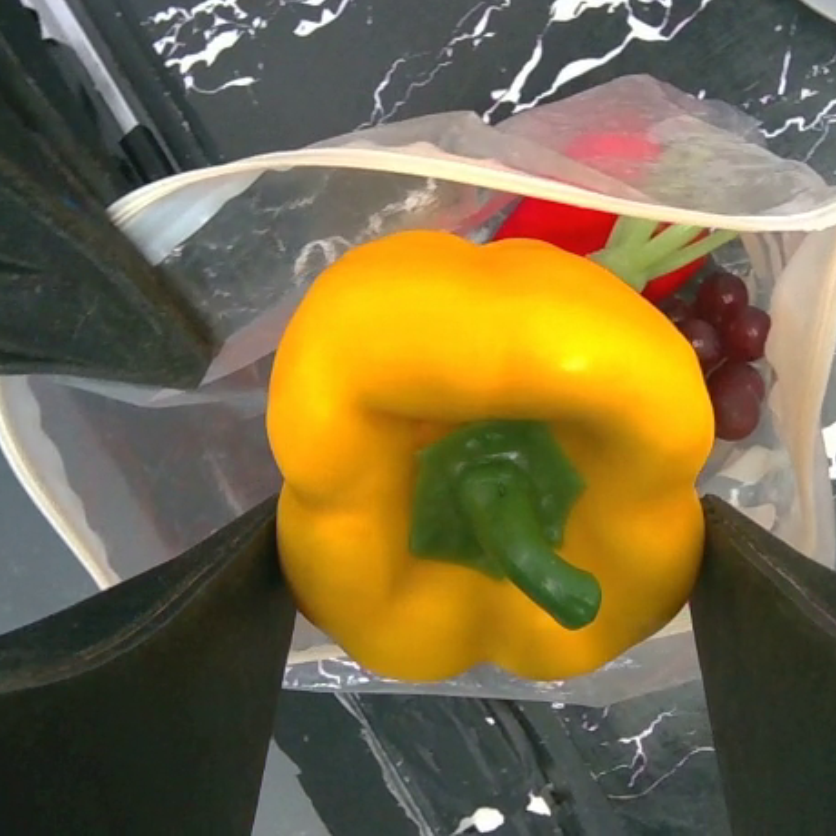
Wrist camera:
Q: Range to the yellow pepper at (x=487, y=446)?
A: 0.12 m.
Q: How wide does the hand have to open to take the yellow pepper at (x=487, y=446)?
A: 0.06 m.
